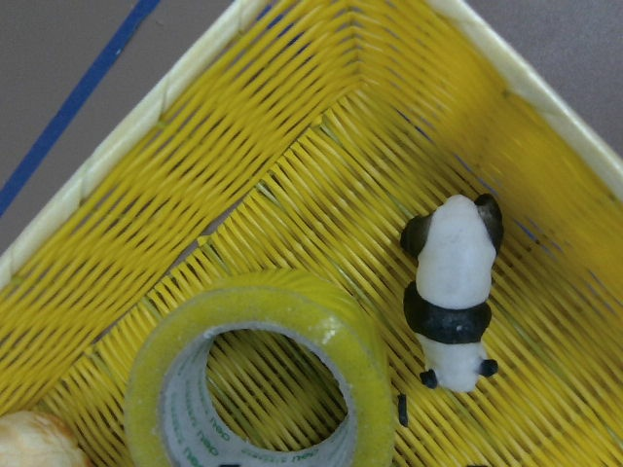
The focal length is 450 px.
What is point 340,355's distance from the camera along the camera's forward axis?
0.174 metres

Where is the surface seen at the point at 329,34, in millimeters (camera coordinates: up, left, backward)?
(83, -7, -188)

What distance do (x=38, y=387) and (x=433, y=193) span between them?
228mm

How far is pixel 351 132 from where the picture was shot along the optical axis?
220 mm

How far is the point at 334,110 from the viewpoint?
220mm

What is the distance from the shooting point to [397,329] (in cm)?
22.0

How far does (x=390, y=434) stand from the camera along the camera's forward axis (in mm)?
176

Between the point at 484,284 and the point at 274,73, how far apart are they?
122mm

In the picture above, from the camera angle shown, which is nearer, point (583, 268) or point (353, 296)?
point (583, 268)

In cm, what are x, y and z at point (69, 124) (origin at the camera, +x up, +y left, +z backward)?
(6.0, 13.3, -24.7)

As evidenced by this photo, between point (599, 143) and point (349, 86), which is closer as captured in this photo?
point (599, 143)

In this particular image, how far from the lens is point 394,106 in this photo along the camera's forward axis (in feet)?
0.699

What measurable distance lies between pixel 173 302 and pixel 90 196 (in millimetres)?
79

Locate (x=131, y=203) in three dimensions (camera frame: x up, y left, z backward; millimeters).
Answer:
(12, 77, -192)

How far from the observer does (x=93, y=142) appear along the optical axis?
0.804 ft

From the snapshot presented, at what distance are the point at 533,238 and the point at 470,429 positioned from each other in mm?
96

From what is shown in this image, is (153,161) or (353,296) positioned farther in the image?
(353,296)

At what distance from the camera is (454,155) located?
0.684 feet

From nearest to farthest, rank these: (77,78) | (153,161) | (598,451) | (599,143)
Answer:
(599,143) → (153,161) → (598,451) → (77,78)

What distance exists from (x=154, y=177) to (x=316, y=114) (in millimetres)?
82

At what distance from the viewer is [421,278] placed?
0.178m

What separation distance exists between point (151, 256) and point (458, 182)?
15.3 cm

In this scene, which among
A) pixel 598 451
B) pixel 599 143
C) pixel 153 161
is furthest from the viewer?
pixel 598 451
